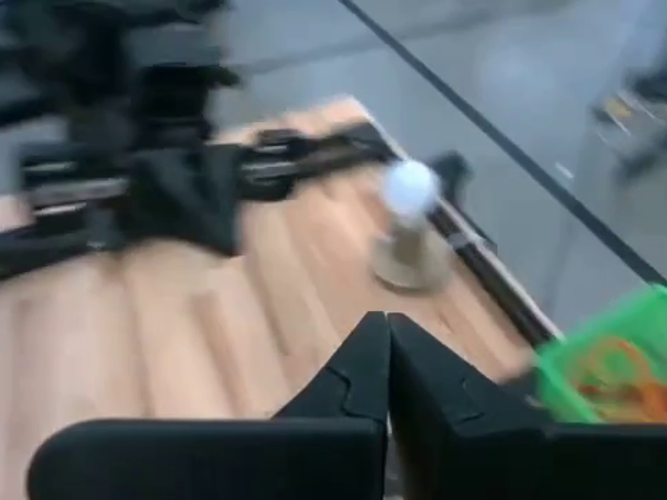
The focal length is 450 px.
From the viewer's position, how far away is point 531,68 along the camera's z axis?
8.193 ft

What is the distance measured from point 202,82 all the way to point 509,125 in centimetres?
213.7

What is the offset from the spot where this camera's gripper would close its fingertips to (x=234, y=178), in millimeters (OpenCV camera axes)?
(-79, -66, 188)

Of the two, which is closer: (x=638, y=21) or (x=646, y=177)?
(x=646, y=177)

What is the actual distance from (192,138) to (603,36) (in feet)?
10.573

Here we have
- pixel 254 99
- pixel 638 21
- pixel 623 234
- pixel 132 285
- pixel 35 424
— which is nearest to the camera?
pixel 35 424

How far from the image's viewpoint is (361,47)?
2751 mm

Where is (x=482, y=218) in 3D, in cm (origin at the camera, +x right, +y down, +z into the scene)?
(58.2, -12.1, 173.6)

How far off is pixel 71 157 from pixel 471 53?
280.4cm

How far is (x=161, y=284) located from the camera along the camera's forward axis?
57.0 cm

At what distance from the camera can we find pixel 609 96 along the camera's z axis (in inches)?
89.23

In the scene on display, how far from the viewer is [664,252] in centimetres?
157.5

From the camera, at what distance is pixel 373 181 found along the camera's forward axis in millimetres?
672

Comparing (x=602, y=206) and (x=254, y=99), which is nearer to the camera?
(x=602, y=206)

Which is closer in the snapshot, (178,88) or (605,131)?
(178,88)

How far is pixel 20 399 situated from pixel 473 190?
169.1 centimetres

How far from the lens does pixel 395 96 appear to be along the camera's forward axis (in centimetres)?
237.2

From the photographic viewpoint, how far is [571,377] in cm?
29.2

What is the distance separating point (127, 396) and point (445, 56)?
2664 mm

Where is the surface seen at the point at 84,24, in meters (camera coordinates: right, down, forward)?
(-0.159, -0.144, 0.291)

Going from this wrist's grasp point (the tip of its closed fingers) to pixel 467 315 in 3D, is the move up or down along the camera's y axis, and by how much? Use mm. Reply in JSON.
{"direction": "down", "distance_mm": 56}

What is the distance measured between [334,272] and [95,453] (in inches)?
20.85

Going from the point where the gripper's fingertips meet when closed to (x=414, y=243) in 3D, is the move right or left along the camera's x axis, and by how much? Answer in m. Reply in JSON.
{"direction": "right", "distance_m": 0.078}

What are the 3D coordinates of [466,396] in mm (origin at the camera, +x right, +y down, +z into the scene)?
(19, 21, 64)

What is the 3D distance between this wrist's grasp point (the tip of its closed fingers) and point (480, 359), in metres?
0.403

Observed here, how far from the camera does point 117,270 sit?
589 mm

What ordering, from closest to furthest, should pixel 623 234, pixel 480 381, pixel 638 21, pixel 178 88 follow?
pixel 480 381 → pixel 178 88 → pixel 623 234 → pixel 638 21
